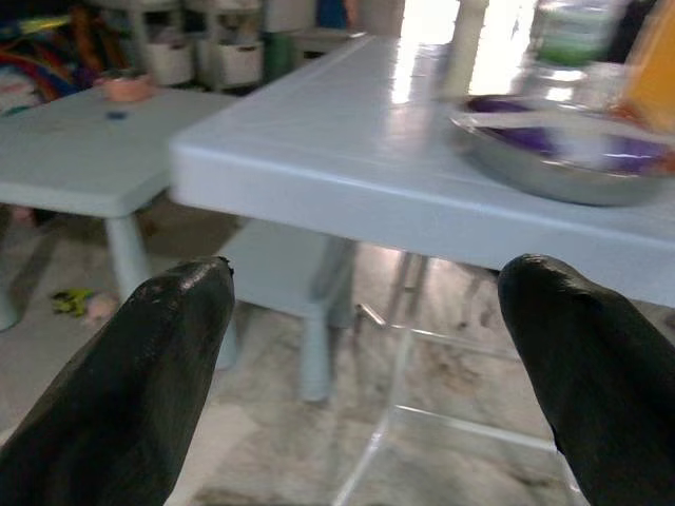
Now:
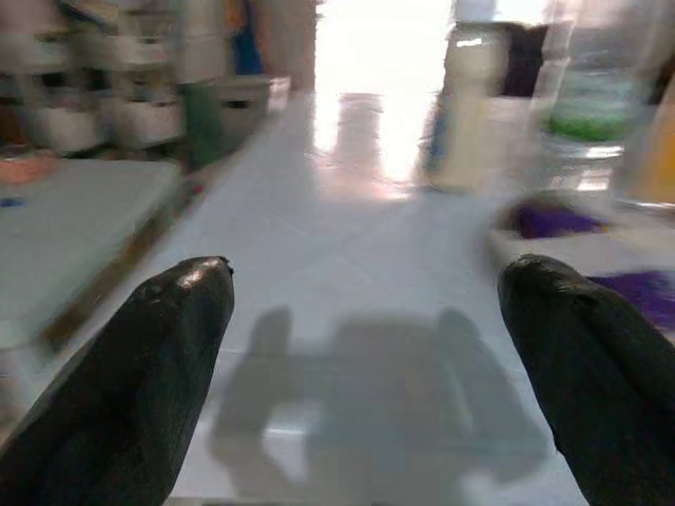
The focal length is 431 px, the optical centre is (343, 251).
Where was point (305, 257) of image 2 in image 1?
[325, 120]
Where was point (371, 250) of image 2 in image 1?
[373, 122]
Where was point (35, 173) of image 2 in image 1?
[138, 94]
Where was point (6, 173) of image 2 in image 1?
[117, 91]
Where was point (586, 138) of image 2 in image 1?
[561, 64]
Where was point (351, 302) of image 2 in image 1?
[346, 140]
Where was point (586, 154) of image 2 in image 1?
[559, 76]
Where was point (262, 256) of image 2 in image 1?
[296, 116]
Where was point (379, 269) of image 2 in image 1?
[372, 130]
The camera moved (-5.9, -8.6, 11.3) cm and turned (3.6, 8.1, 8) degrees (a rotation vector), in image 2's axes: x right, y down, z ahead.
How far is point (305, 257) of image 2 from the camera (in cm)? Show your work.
Match in image 1: (325, 120)
Lens distortion: small
With the camera's turn undone = (325, 120) rotated by (-3.6, -8.1, -8) degrees = (248, 155)
Disparity in y = 155 - 257 = -102 px
Pixels from centre = 155 - 251 = -96 px
Depth = (focal length * move down - pixels from centre * move ahead) / disparity = (431 * (-8.6) - (-96) * 11.3) / (-102) = (-3706.6 - (-1084.8)) / (-102) = -2621.8 / (-102) = 25.7 cm
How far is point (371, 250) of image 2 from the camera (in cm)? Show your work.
Match in image 1: (373, 122)
Lens distortion: small
With the camera's turn undone = (373, 122) rotated by (-3.6, -8.1, -8) degrees = (296, 152)
Disparity in y = 152 - 250 = -98 px
Pixels from centre = 152 - 251 = -99 px
Depth = (focal length * move down - pixels from centre * move ahead) / disparity = (431 * (-8.6) - (-99) * 11.3) / (-98) = (-3706.6 - (-1118.7)) / (-98) = -2587.9 / (-98) = 26.4 cm
